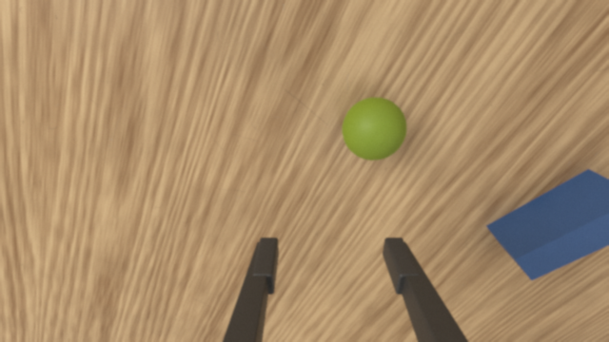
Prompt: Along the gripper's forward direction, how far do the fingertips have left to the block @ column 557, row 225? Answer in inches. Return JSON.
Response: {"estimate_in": 3.0}

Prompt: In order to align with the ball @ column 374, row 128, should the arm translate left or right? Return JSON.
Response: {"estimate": "right"}

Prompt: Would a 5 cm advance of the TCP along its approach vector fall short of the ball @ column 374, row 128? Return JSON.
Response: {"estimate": true}

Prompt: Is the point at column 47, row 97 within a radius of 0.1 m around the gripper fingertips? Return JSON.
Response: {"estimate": false}

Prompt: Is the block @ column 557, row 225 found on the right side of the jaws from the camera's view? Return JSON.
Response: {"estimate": true}

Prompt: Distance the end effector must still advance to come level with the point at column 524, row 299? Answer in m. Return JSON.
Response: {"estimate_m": 0.108}

